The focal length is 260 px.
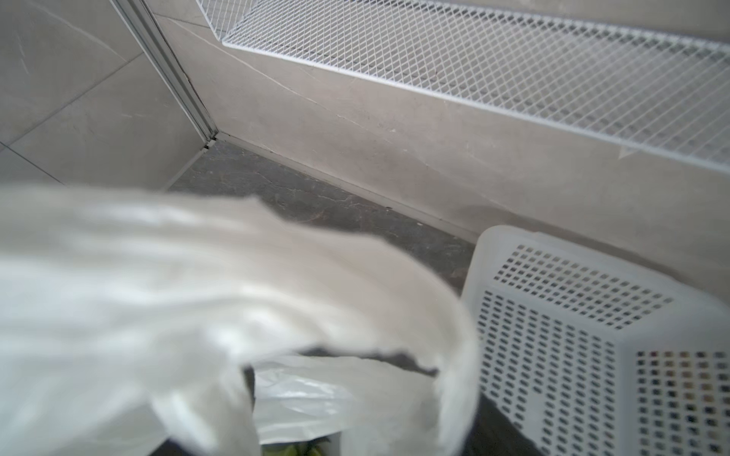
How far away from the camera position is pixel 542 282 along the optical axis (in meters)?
0.351

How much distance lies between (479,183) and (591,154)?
124 millimetres

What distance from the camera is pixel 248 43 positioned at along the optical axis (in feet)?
0.803

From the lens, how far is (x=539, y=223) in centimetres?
37.7

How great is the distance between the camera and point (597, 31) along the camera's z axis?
0.194m

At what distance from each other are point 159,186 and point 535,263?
706 mm

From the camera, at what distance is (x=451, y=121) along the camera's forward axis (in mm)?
325

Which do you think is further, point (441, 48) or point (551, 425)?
point (551, 425)

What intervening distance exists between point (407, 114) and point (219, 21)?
0.757 feet

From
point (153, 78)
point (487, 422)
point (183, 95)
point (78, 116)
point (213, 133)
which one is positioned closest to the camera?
point (487, 422)

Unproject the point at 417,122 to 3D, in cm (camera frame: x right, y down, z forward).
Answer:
(9.0, -13.6, 35.1)

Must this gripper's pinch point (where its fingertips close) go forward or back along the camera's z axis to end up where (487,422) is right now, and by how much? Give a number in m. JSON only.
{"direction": "back", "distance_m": 0.030}

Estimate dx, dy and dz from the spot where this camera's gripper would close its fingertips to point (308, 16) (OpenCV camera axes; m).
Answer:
(-0.043, -0.247, 0.158)

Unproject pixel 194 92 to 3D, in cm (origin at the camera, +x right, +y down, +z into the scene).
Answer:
(-35.1, -28.4, 57.2)

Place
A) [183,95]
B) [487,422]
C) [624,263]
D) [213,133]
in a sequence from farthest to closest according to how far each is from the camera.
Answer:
[213,133], [183,95], [624,263], [487,422]

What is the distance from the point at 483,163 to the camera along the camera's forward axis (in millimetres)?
349

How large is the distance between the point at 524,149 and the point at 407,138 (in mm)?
150

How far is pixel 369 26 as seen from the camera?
23.3 cm

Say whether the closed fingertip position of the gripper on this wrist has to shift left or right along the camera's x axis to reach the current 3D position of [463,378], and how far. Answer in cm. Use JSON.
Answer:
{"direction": "right", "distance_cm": 3.5}

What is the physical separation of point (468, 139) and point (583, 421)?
0.356 metres

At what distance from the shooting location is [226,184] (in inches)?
21.29

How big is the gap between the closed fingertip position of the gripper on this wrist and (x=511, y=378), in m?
0.356

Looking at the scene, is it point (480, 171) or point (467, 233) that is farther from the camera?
point (467, 233)

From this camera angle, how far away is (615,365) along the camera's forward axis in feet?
1.108

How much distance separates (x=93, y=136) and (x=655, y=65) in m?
0.753

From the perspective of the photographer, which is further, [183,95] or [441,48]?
[183,95]

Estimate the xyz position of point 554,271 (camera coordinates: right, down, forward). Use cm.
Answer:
(26.6, 5.3, 33.4)
